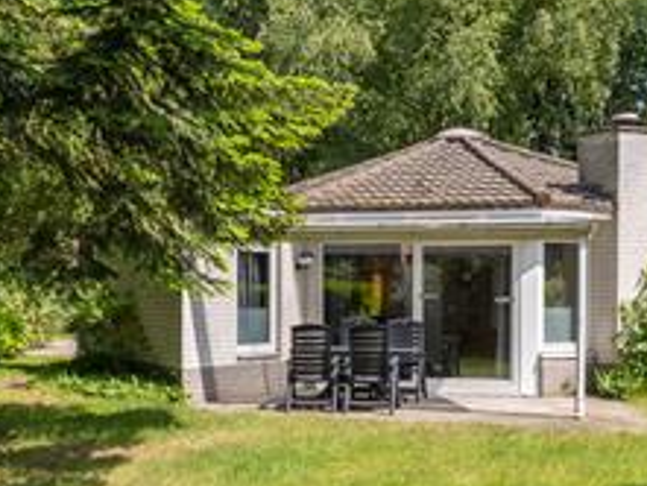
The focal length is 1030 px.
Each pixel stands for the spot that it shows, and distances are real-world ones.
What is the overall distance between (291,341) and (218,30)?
25.3 ft

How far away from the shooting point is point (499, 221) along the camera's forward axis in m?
15.4

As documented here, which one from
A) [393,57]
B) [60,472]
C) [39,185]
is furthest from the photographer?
[393,57]

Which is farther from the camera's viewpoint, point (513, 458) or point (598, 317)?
point (598, 317)

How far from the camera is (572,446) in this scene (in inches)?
465

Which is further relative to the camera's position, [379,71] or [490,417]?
[379,71]

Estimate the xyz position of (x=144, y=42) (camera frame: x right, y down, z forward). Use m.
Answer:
(-1.48, -1.65, 8.62)

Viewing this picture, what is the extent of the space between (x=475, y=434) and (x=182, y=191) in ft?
16.1

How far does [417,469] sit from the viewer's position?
34.4 feet

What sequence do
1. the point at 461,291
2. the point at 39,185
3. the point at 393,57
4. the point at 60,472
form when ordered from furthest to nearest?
the point at 393,57
the point at 461,291
the point at 39,185
the point at 60,472

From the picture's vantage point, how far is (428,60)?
97.8 feet

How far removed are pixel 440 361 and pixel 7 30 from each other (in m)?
9.81

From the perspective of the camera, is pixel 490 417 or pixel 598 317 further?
pixel 598 317

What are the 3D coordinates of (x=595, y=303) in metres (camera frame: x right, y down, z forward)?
(4.61, 1.03, 17.65)

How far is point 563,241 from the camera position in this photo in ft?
52.5

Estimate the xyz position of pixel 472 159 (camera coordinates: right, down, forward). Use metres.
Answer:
(2.51, -1.39, 17.61)

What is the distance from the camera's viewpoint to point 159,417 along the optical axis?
45.5ft

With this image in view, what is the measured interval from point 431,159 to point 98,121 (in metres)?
9.97

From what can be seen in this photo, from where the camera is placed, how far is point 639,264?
17.7m

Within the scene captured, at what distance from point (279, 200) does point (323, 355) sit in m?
3.78

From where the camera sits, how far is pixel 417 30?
30084 mm

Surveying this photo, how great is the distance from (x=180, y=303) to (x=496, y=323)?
4.94 metres

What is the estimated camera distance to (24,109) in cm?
828
